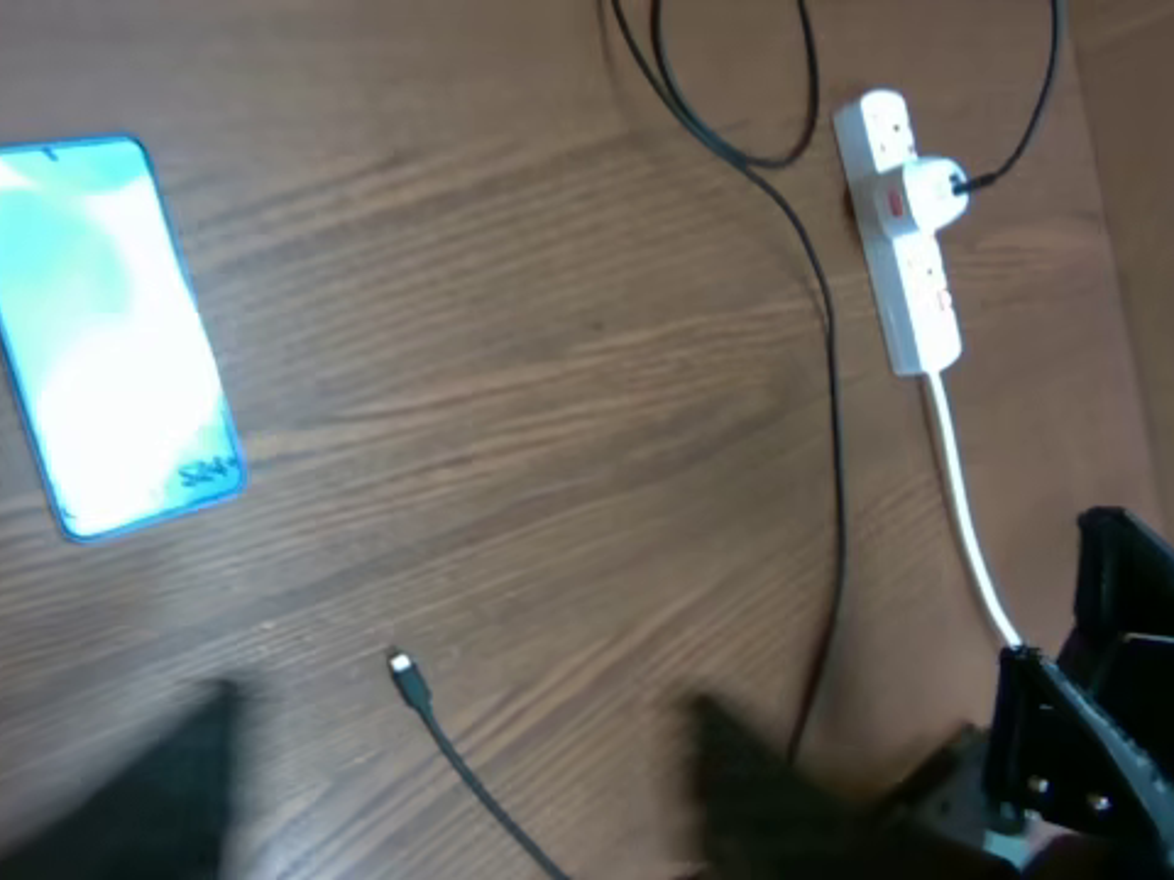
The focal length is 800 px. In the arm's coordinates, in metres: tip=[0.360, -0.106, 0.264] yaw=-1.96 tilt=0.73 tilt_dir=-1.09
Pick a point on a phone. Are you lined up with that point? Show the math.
Phone: pixel (111, 363)
Spot straight below the gripper: (142, 563)
Offset right in the picture ≈ -0.016 m
Offset up in the picture ≈ 0.082 m
Picture right, in the arm's axes = (cos(yaw), sin(yaw)) = (cos(-1.96), sin(-1.96)) = (-0.379, -0.925)
Picture up, in the arm's axes = (-sin(yaw), cos(yaw)) = (0.925, -0.379)
Move = offset right × picture right + offset up × picture up = -0.016 × (-0.379, -0.925) + 0.082 × (0.925, -0.379) = (0.082, -0.016) m
Target = tip + move = (0.360, -0.106) + (0.082, -0.016) = (0.442, -0.122) m
Length of the move = √(0.082² + (-0.016)²) = 0.084 m
Lined up (within 0.02 m)? 0.084 ≥ 0.02, so no
